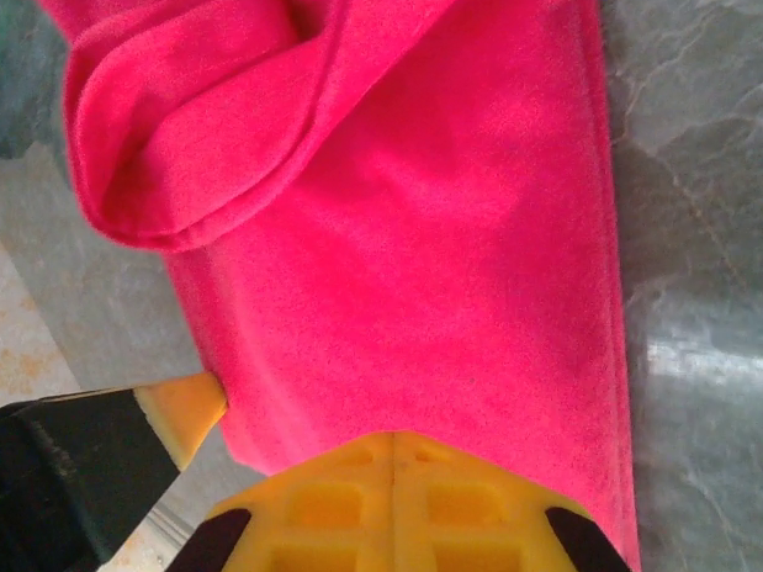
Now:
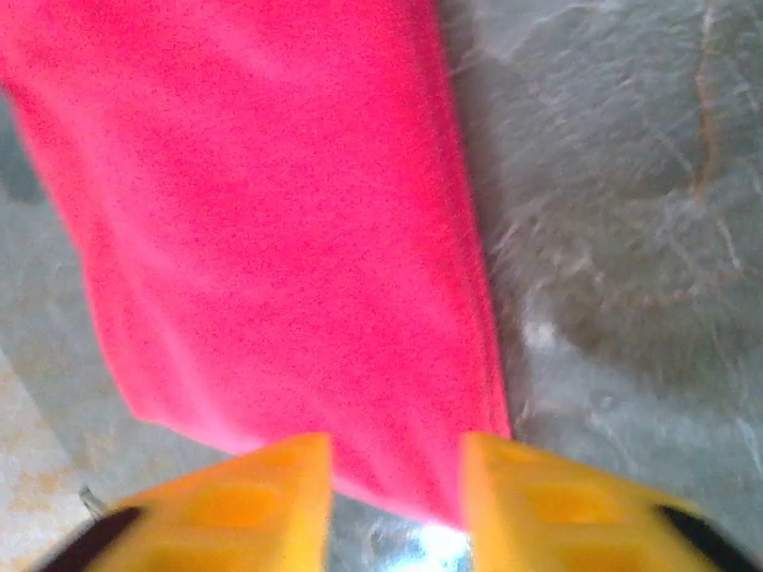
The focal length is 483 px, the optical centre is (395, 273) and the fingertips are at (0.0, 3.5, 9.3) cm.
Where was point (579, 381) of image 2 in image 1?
[682, 444]
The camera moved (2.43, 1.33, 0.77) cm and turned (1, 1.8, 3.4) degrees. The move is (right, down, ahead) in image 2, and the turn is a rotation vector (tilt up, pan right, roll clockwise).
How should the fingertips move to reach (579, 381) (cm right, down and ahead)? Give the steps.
Same point in image 1: (682, 444)
Lens distortion: small
Corrected for the turn = (682, 444) rotated by (-1, -1.8, -3.4) degrees = (673, 434)
Shift in x = 673 - 579 = 94 px
Pixels from centre = 673 - 395 = 278 px
Depth = (focal length × move right - pixels from centre × move ahead) / shift = (483 × 2.43 - 278 × 0.77) / 94 = (1173.69 - 214.06) / 94 = 959.63 / 94 = 10.2 cm
Right of the camera = (x - centre x) × depth / focal length = (579 - 395) × 10.2 / 483 = 3.9 cm
Down from the camera = (y - centre y) × depth / focal length = (381 - 273) × 10.2 / 483 = 2.3 cm
Offset = (right, down, depth) - fingertips = (3.9, 2.3, 10.2) - (0.0, 3.5, 9.3) = (3.9, -1.2, 0.9) cm
If I closed now, would that point be between the fingertips? maybe
